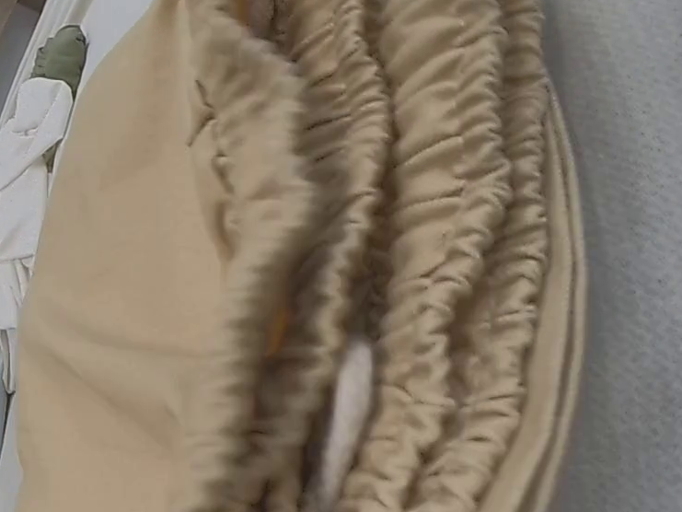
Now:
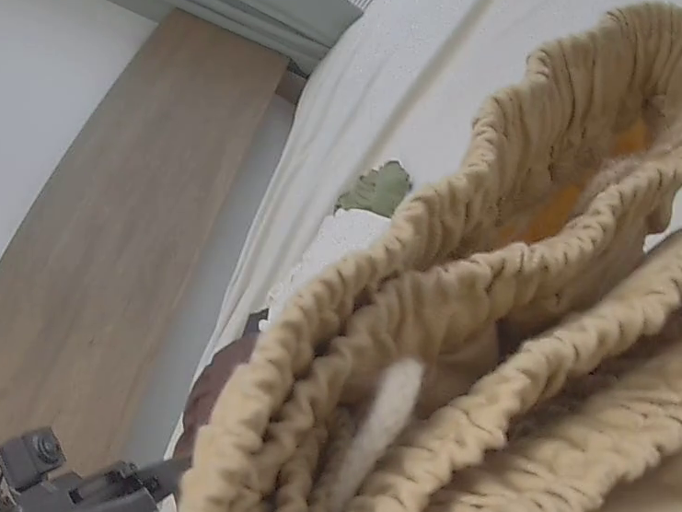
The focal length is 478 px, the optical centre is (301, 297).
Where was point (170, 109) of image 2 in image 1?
out of view
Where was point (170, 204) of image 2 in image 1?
out of view
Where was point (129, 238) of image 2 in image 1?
out of view
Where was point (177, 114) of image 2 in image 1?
out of view
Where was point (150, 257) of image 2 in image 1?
out of view
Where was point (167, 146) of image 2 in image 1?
out of view
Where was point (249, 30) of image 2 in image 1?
out of view
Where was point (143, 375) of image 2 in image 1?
out of view
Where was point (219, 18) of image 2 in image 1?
out of view
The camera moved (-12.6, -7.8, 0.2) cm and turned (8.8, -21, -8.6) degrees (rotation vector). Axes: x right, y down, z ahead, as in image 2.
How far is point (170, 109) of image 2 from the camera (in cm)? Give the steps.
Match in image 1: out of view, so can't triangulate
Depth by eye ~ 116.1 cm
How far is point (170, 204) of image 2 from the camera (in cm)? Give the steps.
Match in image 1: out of view, so can't triangulate
Depth by eye ~ 108.7 cm
